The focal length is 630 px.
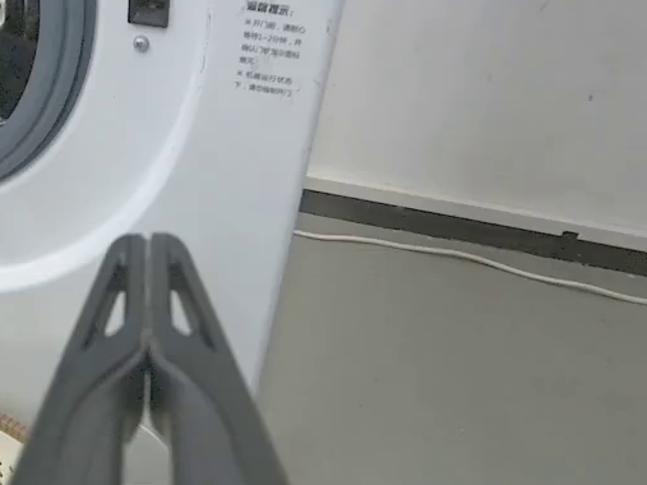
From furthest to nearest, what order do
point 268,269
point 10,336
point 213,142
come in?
point 10,336, point 268,269, point 213,142

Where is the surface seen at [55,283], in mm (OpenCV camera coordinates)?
(-188, 31, 419)

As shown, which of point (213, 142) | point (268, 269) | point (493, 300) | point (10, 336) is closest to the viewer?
point (213, 142)

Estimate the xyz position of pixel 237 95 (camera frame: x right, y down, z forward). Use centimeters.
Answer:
(-4.4, -7.8, 32.8)

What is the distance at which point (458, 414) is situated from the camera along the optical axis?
78.5 centimetres

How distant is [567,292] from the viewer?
99.1 cm

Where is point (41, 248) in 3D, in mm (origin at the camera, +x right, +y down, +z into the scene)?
(-202, 5, 424)

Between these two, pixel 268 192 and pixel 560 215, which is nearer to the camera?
pixel 268 192

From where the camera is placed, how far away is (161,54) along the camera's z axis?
0.335m

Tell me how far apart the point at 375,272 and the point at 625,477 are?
1.187 feet

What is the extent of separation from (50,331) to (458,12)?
650mm

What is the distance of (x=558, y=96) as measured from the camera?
35.46 inches

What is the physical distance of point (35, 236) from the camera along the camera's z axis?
1.378ft

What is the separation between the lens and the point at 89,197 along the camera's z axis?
39.5 centimetres

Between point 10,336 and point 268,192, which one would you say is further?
point 10,336

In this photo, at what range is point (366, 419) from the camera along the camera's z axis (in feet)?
2.463

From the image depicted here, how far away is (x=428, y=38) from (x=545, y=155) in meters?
0.228

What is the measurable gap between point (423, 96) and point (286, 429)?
483 millimetres

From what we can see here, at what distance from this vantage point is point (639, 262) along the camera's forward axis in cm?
102.2

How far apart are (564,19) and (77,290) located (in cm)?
69.2

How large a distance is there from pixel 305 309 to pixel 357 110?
0.293m

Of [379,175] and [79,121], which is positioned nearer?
[79,121]

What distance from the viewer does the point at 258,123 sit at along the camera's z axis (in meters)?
0.337
